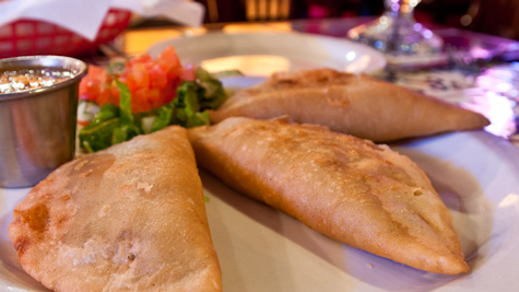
Prompt: Which of the white plate seen at x=272, y=51 and the salad garnish seen at x=144, y=98 is at the greater distance from the camera? Reply in plain English.
Response: It's the white plate.

Prompt: From this vantage point, how far off is the stainless steel cup seen at x=19, y=121 (m)? No need to be exact. Reply in plain English.
Response: It's roughly 0.24 meters from the lens.

Prompt: Among the white plate seen at x=272, y=51 and the fried empanada seen at x=349, y=105, which one is larger lengthwise? Reply in plain English.
Response: It's the white plate.

